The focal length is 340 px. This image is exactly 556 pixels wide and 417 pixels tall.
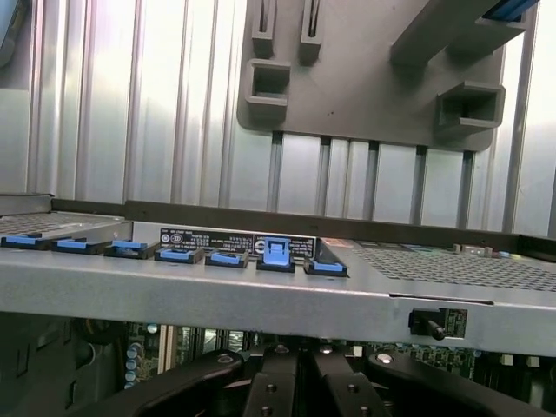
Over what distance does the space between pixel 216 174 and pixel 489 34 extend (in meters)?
0.23

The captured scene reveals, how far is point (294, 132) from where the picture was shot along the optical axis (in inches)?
10.91

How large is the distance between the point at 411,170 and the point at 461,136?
0.152 feet

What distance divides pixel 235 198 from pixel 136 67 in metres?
0.13

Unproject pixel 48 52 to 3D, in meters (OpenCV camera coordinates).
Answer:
(-0.186, -0.130, 0.275)

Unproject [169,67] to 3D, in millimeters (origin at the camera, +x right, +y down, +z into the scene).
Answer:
(-88, -118, 278)

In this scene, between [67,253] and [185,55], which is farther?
[185,55]

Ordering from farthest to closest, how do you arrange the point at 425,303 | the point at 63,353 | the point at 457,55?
the point at 457,55, the point at 63,353, the point at 425,303

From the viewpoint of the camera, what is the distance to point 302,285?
117 millimetres

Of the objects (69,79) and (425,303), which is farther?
(69,79)

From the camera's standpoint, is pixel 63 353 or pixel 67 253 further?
pixel 63 353

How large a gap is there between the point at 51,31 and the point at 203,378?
31.1 centimetres

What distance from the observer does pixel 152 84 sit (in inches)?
10.94

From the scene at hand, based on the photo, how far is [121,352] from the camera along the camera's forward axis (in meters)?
0.26

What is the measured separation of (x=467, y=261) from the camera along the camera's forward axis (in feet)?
0.70

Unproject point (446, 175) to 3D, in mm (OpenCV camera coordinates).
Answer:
(141, -31, 283)

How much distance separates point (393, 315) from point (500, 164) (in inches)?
9.30

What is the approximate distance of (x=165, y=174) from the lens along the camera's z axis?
28.0cm

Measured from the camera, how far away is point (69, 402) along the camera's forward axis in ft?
0.68

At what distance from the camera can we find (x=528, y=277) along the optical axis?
0.571 feet

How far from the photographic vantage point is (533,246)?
0.831 feet

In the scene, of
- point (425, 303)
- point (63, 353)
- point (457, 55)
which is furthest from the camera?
point (457, 55)

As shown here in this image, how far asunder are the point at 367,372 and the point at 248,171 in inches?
8.09
